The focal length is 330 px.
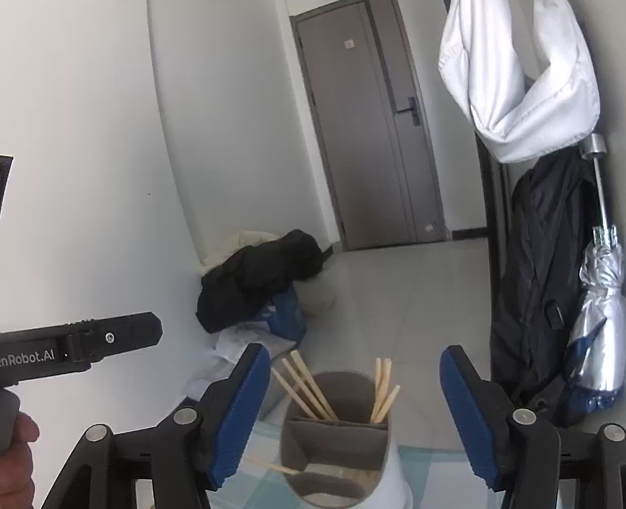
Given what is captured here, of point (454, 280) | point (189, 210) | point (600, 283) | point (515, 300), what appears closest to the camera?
point (600, 283)

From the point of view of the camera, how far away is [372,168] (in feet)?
7.75

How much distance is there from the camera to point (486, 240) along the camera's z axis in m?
2.08

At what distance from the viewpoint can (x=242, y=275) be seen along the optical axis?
120.3 cm

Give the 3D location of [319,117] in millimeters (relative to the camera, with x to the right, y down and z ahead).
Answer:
(29, -1051, 2375)

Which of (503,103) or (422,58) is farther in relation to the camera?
(422,58)

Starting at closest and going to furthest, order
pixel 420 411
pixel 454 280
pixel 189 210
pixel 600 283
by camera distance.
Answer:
pixel 600 283 → pixel 420 411 → pixel 189 210 → pixel 454 280

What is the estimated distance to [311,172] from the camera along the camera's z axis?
2467mm

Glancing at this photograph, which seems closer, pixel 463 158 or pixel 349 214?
pixel 463 158

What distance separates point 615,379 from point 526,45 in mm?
421

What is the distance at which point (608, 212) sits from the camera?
270 mm

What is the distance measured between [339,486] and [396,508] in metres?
0.08

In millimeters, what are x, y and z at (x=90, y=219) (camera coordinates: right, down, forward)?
(-743, -120, 905)

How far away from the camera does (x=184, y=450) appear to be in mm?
68

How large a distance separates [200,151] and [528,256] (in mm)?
1435

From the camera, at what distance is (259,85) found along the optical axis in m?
1.89

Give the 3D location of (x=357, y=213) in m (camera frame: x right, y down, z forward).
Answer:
(0.345, -0.319, 2.544)

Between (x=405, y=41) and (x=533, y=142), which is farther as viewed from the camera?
(x=405, y=41)

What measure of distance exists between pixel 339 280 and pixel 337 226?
2.122ft

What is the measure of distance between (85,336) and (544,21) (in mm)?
470

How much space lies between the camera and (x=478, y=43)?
0.978 feet

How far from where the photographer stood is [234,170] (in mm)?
1649

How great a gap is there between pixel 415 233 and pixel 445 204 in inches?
13.04
